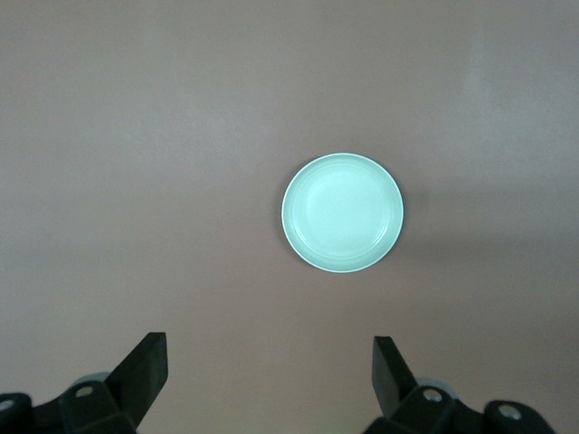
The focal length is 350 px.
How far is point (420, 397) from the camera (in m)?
0.104
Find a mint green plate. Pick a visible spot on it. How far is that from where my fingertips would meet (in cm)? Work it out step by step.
Where the fingertips would meet: at (270, 353), depth ~ 16.4 cm
Mint green plate: at (342, 210), depth ~ 60.1 cm
Ahead = object depth - fingertip depth = 60.1 - 16.4 = 43.7 cm
Right of the fingertips ~ 9.6 cm
Down from the fingertips ~ -8.1 cm
Straight-line distance = sqrt(ahead**2 + right**2 + down**2) = sqrt(43.7**2 + 9.6**2 + (-8.1)**2) = 45.5 cm
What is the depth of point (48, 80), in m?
0.596
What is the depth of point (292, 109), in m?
0.583
